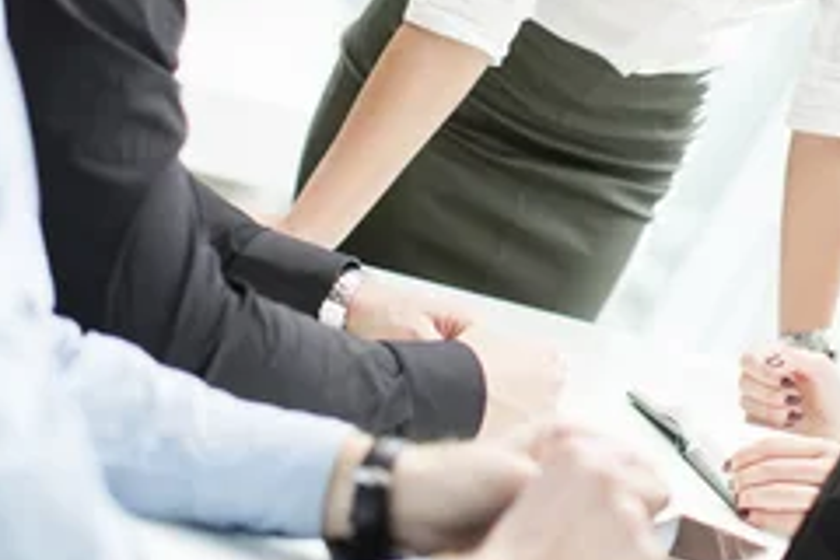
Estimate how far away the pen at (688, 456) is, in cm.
214.1
